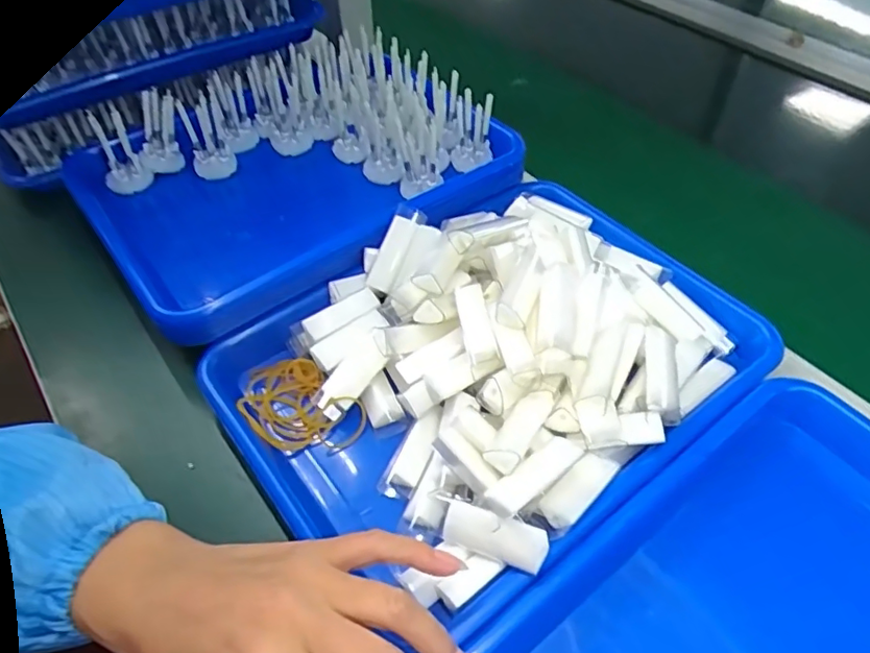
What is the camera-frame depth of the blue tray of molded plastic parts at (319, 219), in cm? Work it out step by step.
Opposite edges: (67, 189), (523, 160)
True size parallel to the image plane ≈ 39.4 cm
Size in the image = √((523 − 67)² + (189 − 160)²) = 457 px
Focal length ≈ 600 px
Depth = focal length × true size / size in the image = 600 × 39.4 / 457 = 51.7 cm
